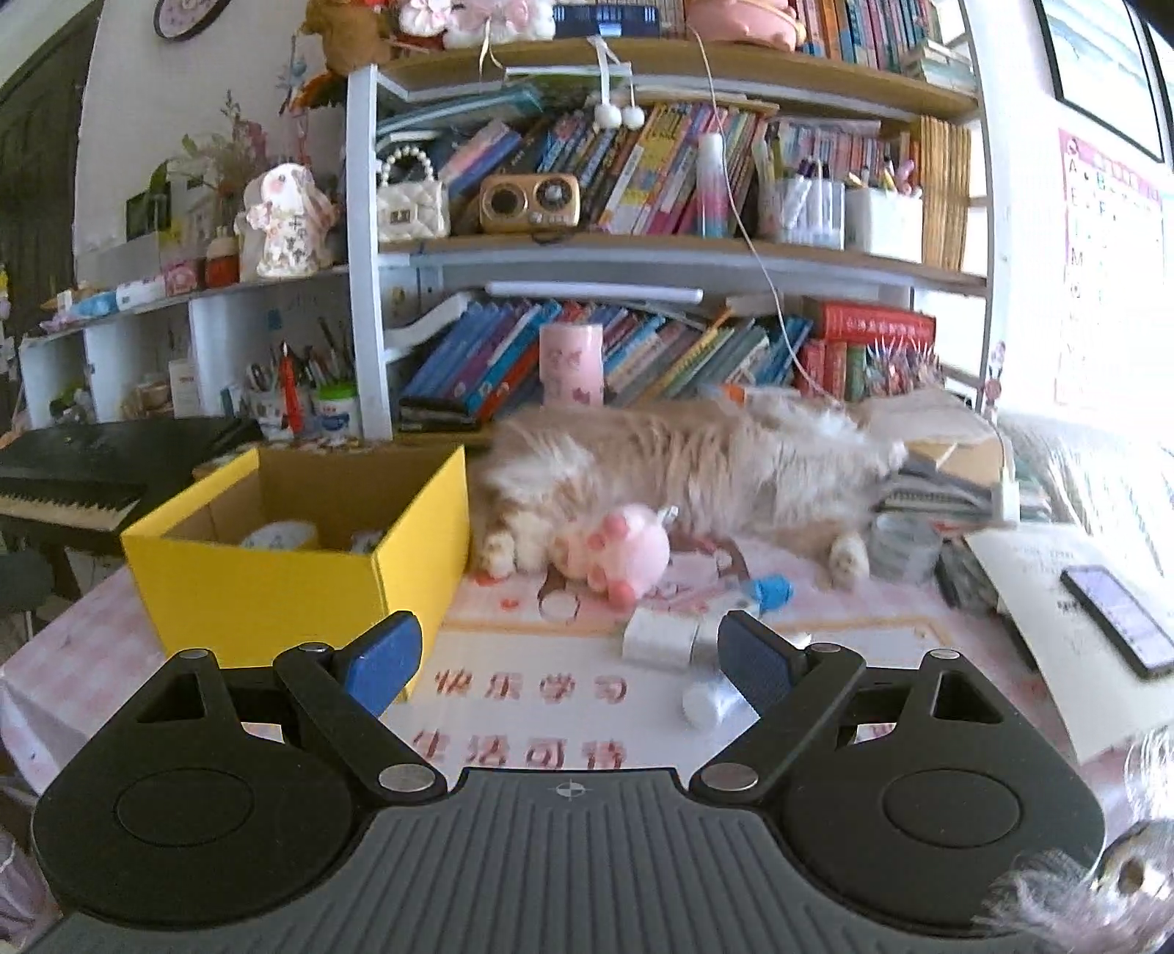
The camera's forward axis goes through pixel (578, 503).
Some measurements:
What are the coordinates, in inches, of the pink plush toy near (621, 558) in a camera-centered frame with axes x right, y down, z forward?
(1.7, 2.2, 17.3)

x, y, z in inches of the fluffy cat relative to the camera (x right, y down, z forward)?
(9.3, -0.5, 21.3)

